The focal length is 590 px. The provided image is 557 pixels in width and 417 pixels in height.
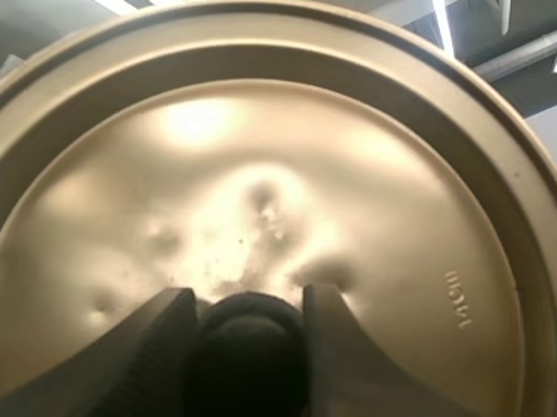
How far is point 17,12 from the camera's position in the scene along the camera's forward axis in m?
2.302

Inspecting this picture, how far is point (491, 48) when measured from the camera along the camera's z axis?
4.069m

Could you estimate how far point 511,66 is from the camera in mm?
4109

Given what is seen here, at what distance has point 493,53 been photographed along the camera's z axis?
4127mm

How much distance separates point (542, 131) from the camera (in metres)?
0.421
